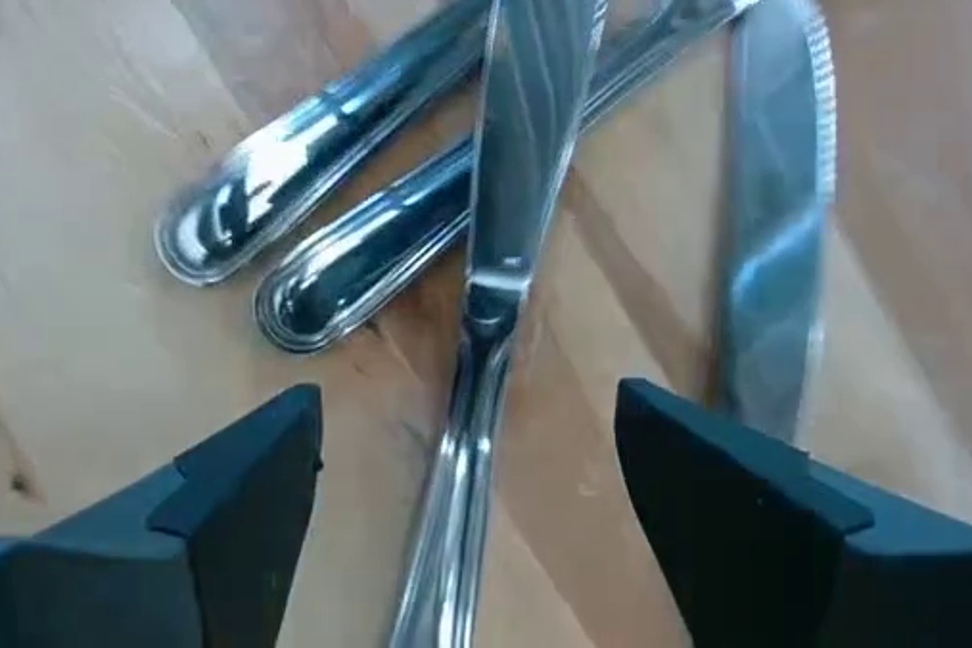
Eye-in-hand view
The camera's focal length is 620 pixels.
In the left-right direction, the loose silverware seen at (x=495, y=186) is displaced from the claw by 4 mm to the right.
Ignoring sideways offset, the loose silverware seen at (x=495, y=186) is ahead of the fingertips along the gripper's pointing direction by 19 mm.
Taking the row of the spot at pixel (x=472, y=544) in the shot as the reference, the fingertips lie above it.
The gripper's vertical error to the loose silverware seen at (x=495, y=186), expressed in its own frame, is 36 mm up.
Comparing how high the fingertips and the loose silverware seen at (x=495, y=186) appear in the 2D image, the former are lower.
